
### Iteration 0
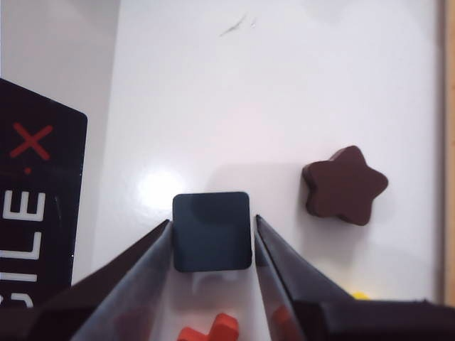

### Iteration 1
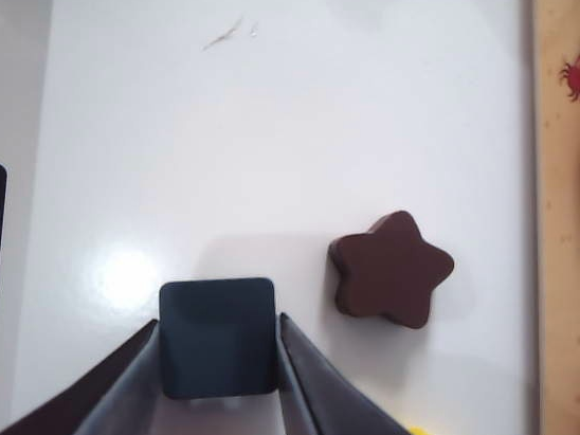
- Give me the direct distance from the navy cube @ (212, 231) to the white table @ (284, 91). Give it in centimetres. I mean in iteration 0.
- 6.9 cm
